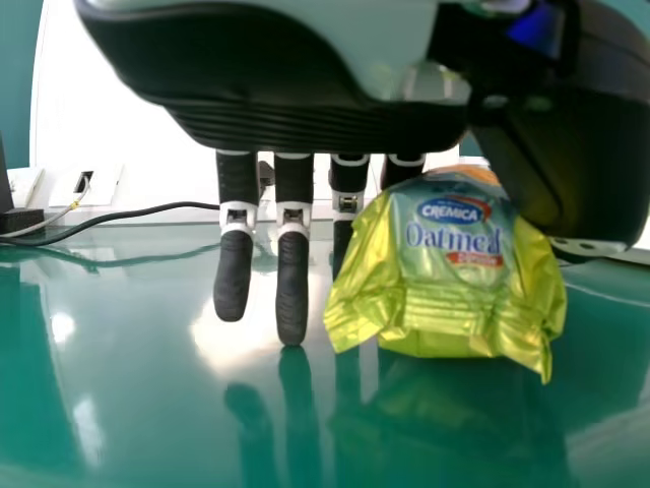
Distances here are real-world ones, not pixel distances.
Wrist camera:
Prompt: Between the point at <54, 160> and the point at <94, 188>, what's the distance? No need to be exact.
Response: 119 millimeters

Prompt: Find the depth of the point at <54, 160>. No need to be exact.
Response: 539 millimeters

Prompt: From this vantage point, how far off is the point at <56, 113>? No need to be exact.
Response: 531 millimeters

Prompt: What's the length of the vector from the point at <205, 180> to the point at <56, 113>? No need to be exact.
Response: 303 millimeters

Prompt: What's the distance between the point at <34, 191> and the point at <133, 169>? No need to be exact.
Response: 170 millimeters

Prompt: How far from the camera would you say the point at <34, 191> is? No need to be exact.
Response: 498 millimeters

